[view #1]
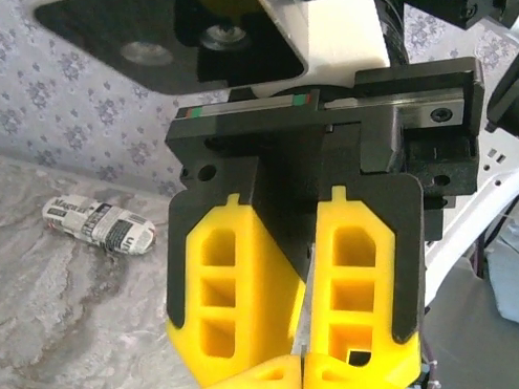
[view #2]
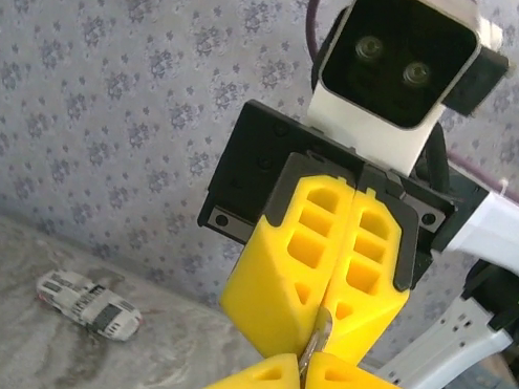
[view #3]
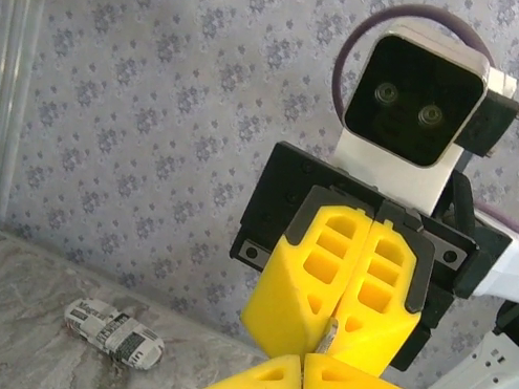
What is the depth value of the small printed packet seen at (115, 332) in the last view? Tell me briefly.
Depth: 61.2 centimetres.

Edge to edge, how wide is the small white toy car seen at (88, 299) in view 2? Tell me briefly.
6.6 centimetres or so.

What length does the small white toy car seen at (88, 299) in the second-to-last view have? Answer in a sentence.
I'd put the small white toy car seen at (88, 299) in the second-to-last view at 16.4 centimetres.

